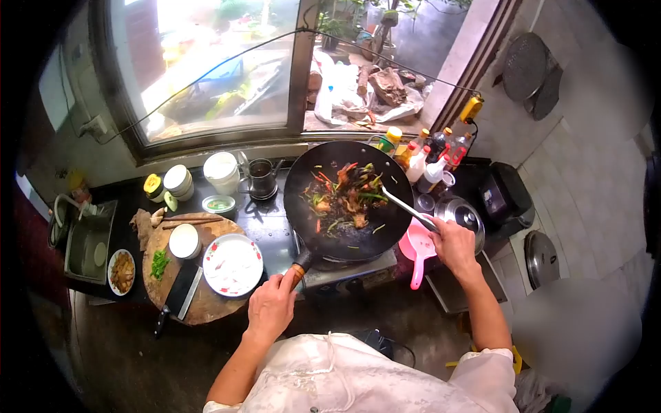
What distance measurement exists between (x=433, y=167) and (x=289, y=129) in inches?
23.27

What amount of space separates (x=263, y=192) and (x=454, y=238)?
622 millimetres

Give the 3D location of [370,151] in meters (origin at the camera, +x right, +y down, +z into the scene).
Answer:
(0.101, -0.166, 0.642)

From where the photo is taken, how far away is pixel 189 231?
19.22 inches

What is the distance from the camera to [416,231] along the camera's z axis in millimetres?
820

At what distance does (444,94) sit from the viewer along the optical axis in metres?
0.816

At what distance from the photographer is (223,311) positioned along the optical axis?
476 mm

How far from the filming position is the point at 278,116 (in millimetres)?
725

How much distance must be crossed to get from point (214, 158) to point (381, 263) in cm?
64.9

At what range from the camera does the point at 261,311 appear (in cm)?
31.1

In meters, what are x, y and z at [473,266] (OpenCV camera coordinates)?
(0.254, 0.115, 0.326)

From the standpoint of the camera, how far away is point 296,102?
662 millimetres

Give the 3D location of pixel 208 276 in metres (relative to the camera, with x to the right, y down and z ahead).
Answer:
(-0.359, 0.198, 0.480)

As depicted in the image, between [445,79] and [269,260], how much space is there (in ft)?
3.467

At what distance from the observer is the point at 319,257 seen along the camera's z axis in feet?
1.786

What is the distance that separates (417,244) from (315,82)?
0.809m

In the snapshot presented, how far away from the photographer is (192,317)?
16.56 inches
